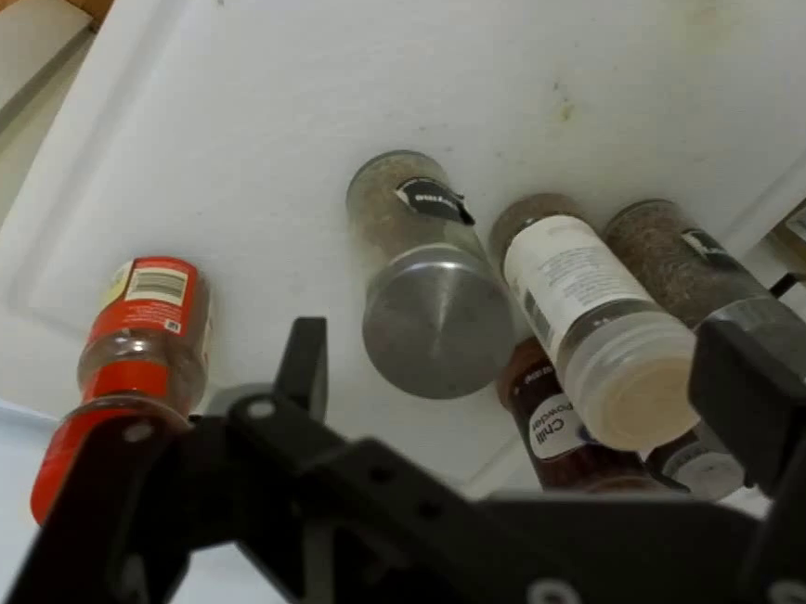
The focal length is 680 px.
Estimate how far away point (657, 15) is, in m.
0.251
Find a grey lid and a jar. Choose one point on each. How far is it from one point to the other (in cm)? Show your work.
Grey lid: at (437, 328), depth ≈ 19.5 cm
Jar: at (616, 342), depth ≈ 20.7 cm
Difference in the image plane ≈ 5.5 cm
Depth difference = 20.7 − 19.5 = 1.2 cm
Total distance = √(difference in the image plane² + depth difference²) = √(5.5² + 1.2²) = 5.6 cm
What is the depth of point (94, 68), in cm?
23.7
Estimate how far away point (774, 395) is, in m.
0.127
